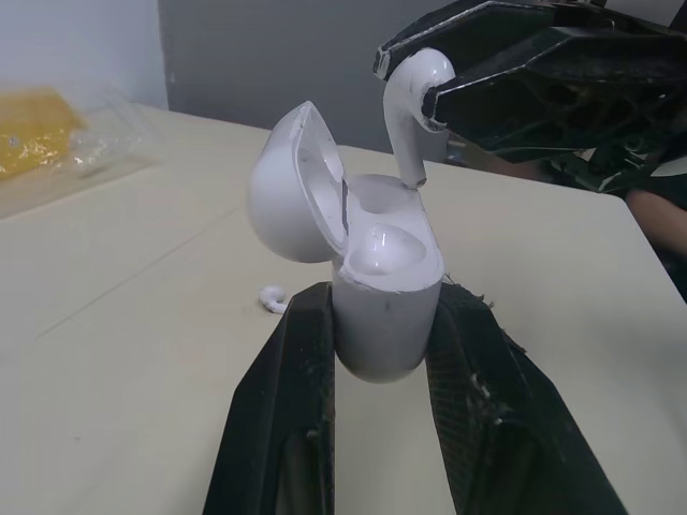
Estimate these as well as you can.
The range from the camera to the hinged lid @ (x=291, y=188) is 7 cm.
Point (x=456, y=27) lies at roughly 9 cm from the camera.
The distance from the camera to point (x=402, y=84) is 8 cm.
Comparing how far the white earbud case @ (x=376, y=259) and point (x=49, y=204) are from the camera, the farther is point (x=49, y=204).
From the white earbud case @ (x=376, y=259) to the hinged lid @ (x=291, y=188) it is 2 cm.
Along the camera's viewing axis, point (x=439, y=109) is 8 cm out.
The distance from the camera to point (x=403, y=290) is 7 cm.
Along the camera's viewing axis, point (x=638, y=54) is 8 cm out.
